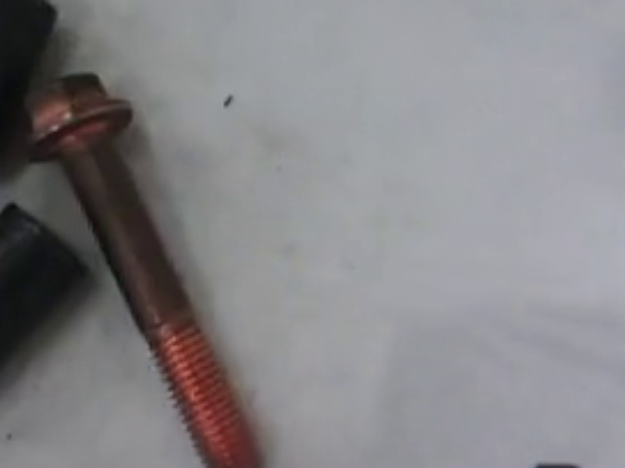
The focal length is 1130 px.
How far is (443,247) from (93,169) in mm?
62

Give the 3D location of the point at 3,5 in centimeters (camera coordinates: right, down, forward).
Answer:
(-5.2, -3.8, 19.2)

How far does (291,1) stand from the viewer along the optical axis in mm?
207

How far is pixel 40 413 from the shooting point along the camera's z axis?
19.4 cm

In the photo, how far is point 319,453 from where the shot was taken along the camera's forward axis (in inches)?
7.60

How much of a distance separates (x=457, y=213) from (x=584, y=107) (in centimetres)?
3.0

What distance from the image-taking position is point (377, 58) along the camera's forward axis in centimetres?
20.5

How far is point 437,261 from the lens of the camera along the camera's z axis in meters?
0.20

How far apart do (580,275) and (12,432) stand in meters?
0.10

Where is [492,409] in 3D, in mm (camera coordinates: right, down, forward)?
(31, 30, 194)

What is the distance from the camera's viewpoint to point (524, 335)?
19.6 cm

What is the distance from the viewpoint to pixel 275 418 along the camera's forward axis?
7.64 inches

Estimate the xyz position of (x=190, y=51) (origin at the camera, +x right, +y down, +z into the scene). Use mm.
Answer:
(-22, -33, 205)

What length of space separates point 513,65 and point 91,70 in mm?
76

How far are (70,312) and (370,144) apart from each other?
6.0 centimetres

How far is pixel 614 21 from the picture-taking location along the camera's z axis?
0.21 meters

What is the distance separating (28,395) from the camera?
0.638 ft

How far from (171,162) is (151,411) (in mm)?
44
